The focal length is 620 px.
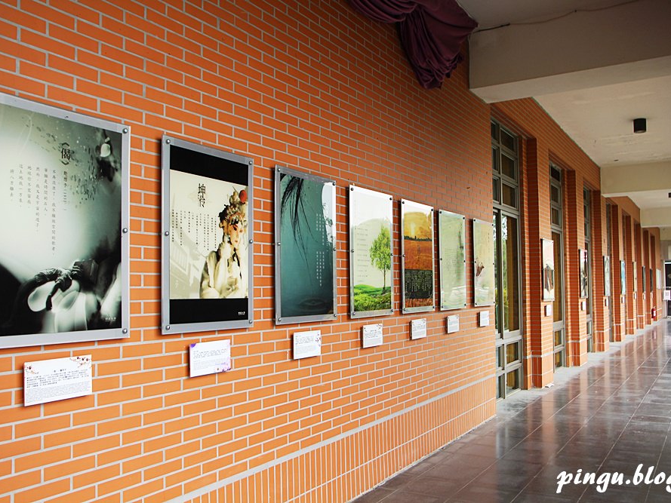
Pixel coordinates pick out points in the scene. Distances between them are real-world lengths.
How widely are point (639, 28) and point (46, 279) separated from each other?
528 cm

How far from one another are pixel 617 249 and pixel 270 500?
1469 cm

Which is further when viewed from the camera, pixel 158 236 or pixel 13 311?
pixel 158 236

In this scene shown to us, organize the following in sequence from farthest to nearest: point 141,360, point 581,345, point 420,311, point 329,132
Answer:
point 581,345 → point 420,311 → point 329,132 → point 141,360

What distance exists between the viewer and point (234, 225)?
128 inches

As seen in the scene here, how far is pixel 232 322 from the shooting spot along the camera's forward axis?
10.5 ft

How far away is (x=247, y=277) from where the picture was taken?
3.33 m

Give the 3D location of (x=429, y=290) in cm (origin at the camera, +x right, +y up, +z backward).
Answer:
(81, -34, -537)

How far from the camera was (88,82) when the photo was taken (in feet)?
8.24

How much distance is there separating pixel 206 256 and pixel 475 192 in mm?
4218

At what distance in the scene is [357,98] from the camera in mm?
4448

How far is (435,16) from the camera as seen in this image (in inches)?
208

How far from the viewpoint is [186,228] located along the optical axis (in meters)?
2.93

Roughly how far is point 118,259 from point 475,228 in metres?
4.61

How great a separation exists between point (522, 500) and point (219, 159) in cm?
308

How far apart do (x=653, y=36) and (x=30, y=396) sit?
18.0 feet

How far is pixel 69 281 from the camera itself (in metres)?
2.38

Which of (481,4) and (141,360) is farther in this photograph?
(481,4)

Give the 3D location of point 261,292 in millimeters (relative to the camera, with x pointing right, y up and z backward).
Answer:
(-409, -225, -3455)

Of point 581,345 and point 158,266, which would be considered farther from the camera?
point 581,345

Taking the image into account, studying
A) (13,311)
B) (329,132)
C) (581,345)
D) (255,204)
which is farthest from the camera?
(581,345)

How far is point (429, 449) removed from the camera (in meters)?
5.37

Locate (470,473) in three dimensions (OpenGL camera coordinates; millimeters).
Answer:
(1055, -1738, -4869)
